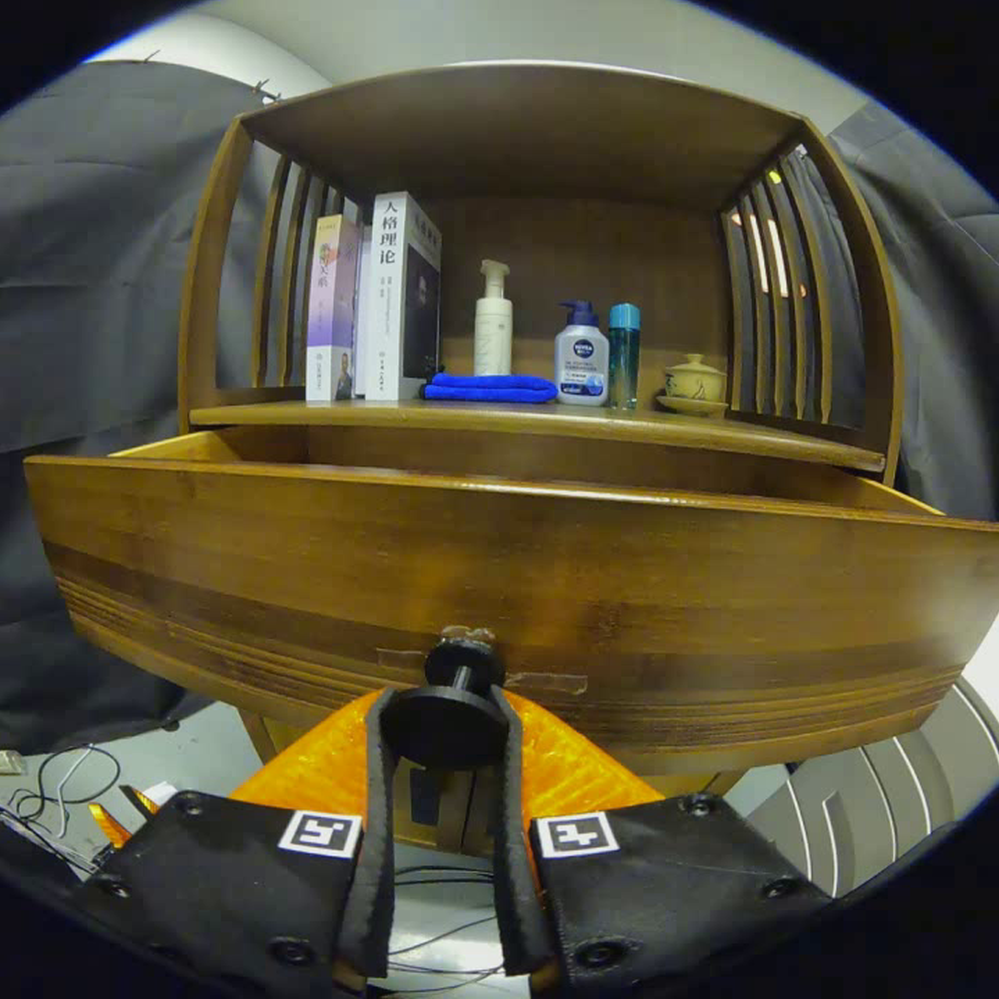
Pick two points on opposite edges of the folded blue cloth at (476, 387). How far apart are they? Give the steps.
True size ≈ 13.5 cm
Endpoints: (424, 386), (556, 391)
Size in pixels = √((556 − 424)² + (391 − 386)²) = 132 px
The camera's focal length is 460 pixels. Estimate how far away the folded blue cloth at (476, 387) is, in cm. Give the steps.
Depth = focal length × true size / size in pixels = 460 × 13.5 / 132 = 47.0 cm
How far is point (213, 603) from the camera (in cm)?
17.2
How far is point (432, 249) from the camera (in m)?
0.471
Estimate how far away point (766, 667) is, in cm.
13.2
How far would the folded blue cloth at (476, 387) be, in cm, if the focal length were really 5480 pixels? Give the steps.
Depth = focal length × true size / size in pixels = 5480 × 13.5 / 132 = 560.5 cm
